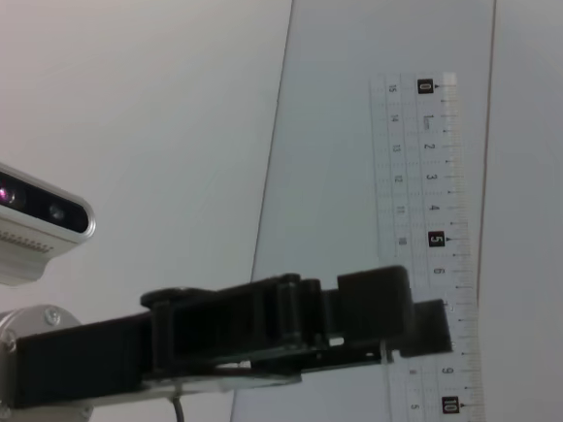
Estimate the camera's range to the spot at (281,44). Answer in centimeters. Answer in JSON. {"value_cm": 91}
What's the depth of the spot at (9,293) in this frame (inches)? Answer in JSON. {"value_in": 27}
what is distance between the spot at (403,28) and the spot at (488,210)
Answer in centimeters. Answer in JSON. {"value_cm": 27}
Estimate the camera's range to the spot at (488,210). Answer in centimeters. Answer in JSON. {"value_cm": 56}
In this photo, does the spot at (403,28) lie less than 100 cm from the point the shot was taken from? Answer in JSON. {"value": true}
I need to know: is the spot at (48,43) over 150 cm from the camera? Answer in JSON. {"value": false}
